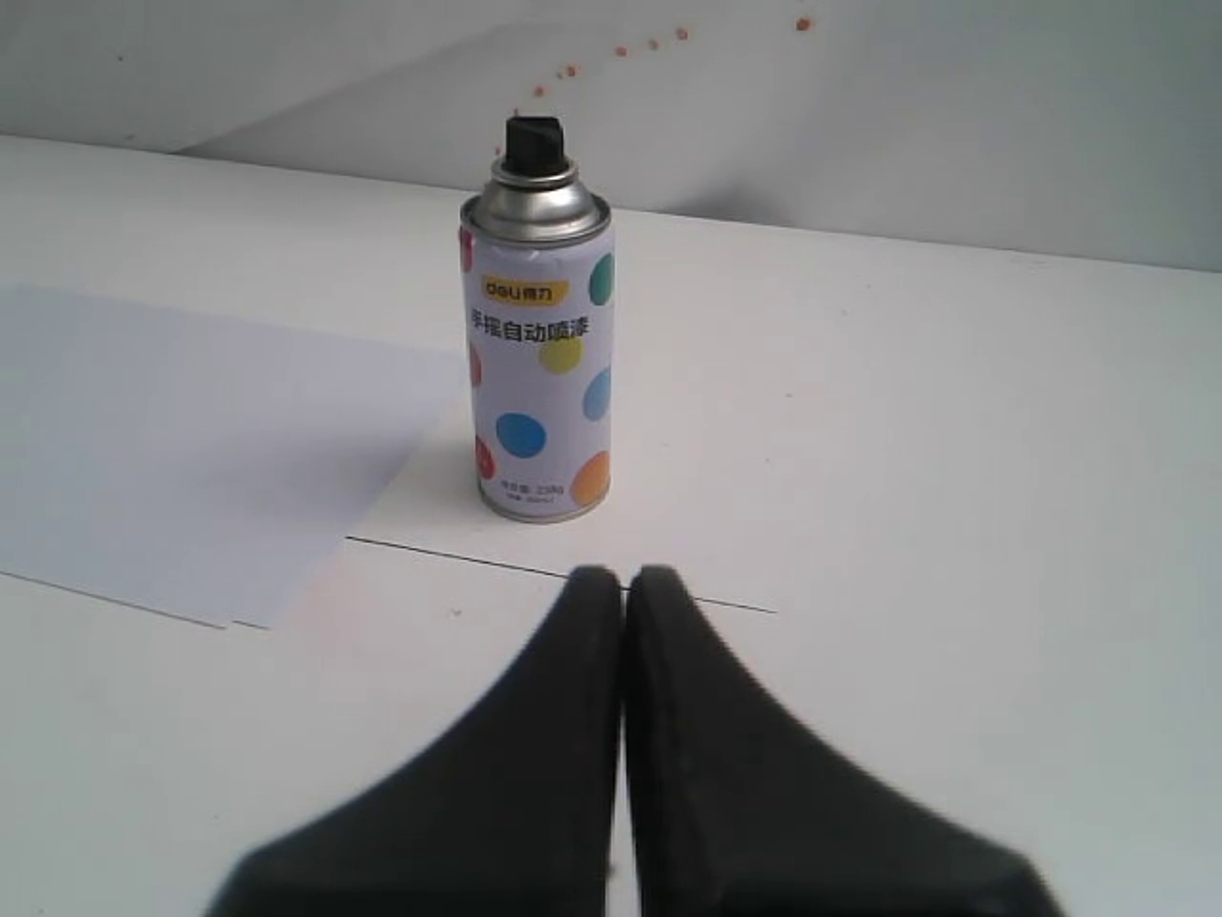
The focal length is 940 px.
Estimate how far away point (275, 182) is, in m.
0.75
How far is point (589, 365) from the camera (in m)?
0.38
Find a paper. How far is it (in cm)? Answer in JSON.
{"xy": [182, 449], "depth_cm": 45.0}
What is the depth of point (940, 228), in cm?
66.5
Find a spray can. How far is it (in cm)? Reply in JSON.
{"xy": [537, 352], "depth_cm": 36.4}
